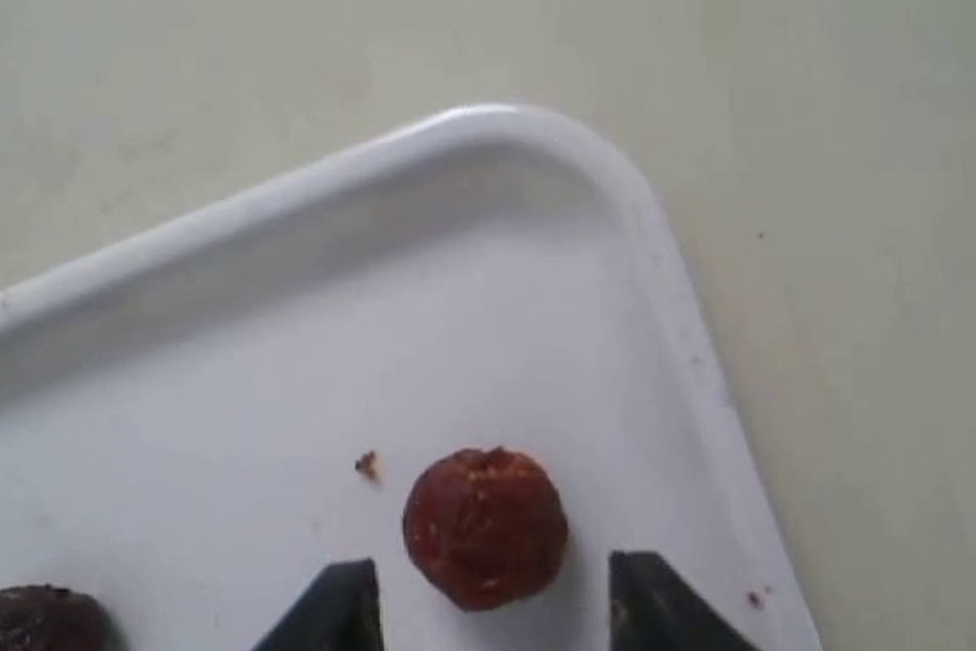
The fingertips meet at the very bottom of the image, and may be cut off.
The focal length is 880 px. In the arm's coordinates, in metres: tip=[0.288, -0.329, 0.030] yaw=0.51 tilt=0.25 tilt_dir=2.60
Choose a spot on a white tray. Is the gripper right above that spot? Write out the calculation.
White tray: pixel (143, 423)
Spot straight below the gripper: (506, 567)
Error right in the image ≈ -0.073 m
Error up in the image ≈ 0.018 m
Image right, in the arm's axes = (cos(yaw), sin(yaw)) = (cos(0.51), sin(0.51)) = (0.873, 0.488)
Image up, in the arm's axes = (-sin(yaw), cos(yaw)) = (-0.488, 0.873)
Move = error right * image right + error up * image up = -0.073 * (0.873, 0.488) + 0.018 * (-0.488, 0.873) = (-0.073, -0.020) m
Target = tip + move = (0.288, -0.329) + (-0.073, -0.020) = (0.215, -0.349) m
Distance to move = sqrt((-0.073)^2 + (-0.020)^2) = 0.076 m
Lined up (within 0.02 m)? 0.076 >= 0.02, so no
